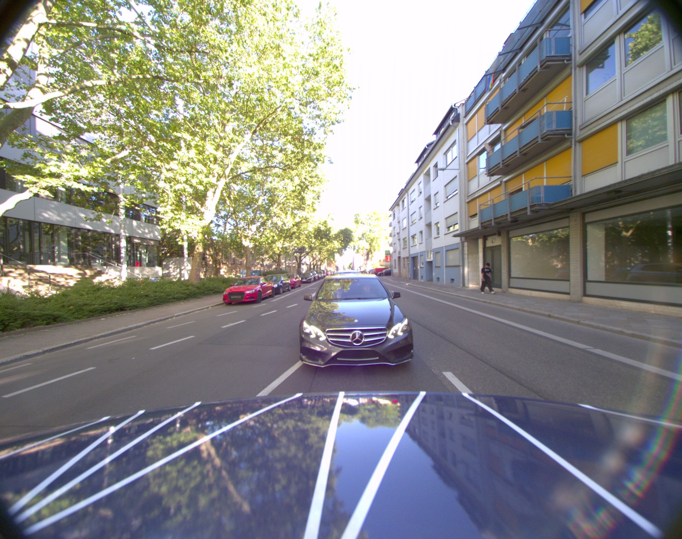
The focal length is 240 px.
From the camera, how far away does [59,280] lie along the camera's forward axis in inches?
527

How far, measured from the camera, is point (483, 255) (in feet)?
49.4

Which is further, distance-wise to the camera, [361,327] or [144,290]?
[144,290]

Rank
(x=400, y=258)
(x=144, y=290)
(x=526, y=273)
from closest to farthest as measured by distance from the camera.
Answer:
(x=144, y=290), (x=526, y=273), (x=400, y=258)

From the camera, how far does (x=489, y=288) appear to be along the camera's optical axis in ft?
42.4

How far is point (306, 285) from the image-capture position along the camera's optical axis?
93.5 ft

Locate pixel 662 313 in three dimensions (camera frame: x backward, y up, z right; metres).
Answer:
(-6.65, -1.13, 8.88)

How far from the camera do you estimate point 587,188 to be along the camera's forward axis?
28.4 feet

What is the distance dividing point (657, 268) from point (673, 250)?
429cm

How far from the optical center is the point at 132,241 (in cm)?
2447

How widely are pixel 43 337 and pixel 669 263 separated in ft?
86.9

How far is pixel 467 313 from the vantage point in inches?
351

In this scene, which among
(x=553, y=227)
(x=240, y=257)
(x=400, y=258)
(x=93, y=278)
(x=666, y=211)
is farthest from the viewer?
(x=240, y=257)

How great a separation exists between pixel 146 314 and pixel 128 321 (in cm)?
141

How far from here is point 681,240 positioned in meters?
15.0

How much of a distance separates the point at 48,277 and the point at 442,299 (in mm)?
21813

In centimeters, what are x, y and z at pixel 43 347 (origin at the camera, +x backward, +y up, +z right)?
(-586, -185, -731)

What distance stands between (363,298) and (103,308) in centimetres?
971

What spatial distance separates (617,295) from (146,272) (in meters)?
35.1

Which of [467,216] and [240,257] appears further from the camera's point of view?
[240,257]

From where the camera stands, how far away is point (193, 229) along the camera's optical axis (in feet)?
41.5

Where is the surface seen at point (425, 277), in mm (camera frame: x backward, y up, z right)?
(-26425, -579, 9137)

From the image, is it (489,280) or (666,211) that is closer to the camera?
(666,211)
